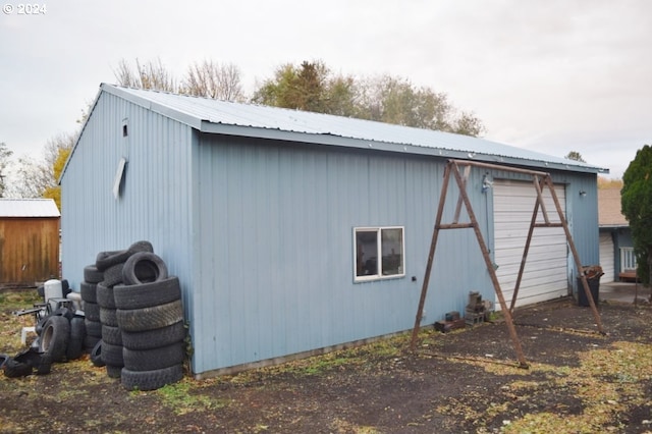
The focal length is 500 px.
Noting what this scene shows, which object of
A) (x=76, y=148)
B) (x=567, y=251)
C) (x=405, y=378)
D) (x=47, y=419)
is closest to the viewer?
(x=47, y=419)

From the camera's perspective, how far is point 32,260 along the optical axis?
15148 mm

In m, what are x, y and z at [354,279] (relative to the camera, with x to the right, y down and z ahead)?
(0.43, 0.96, 7.67)

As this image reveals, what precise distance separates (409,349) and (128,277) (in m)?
4.02

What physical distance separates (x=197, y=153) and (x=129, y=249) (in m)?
1.53

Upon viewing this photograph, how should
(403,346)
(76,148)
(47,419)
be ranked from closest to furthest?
1. (47,419)
2. (403,346)
3. (76,148)

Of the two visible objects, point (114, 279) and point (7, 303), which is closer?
point (114, 279)

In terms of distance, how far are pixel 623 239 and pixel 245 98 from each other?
2111 centimetres

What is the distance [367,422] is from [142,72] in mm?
27645

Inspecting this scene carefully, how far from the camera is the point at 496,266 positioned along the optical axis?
404 inches

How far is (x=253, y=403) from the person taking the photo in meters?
5.16

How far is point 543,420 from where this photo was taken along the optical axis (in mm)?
4480

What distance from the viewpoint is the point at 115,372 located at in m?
6.15

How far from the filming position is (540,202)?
797 cm

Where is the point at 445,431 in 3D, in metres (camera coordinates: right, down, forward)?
(1.03, 1.84, 4.32)

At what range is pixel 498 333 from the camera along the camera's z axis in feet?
27.9

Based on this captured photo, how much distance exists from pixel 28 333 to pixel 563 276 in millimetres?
11541

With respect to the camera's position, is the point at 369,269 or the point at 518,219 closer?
the point at 369,269

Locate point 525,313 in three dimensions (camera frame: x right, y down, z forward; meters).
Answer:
(4.13, 2.00, 10.44)

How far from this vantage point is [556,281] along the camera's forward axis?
12.1m

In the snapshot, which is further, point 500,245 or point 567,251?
point 567,251

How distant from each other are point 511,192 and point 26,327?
9.92 metres

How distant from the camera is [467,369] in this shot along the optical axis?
6332mm
